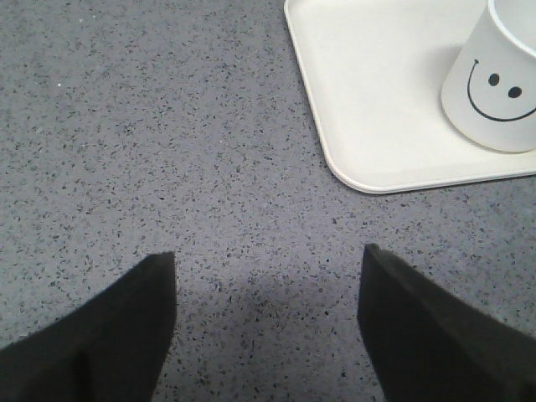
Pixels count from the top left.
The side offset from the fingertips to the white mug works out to 15 centimeters right.
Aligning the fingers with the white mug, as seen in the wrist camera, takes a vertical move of 3 centimeters up.
